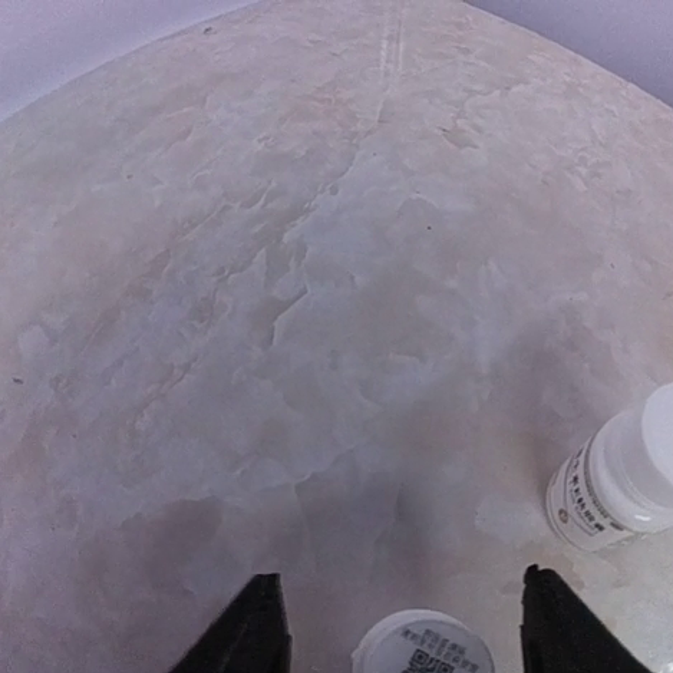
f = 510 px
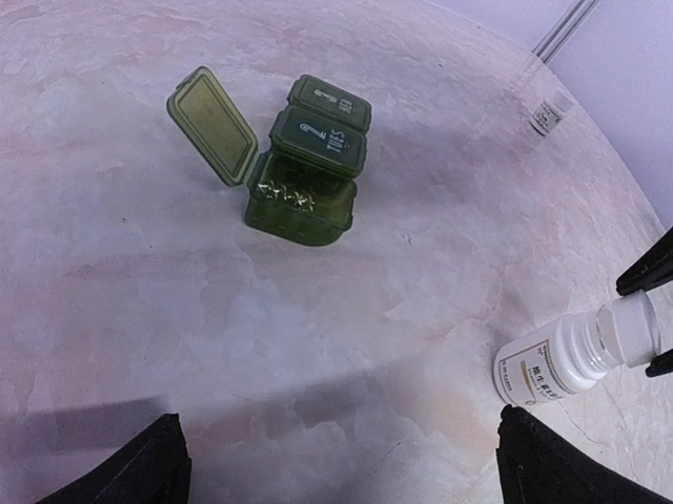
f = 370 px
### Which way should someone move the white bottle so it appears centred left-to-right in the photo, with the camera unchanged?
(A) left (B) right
A

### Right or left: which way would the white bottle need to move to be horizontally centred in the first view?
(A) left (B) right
A

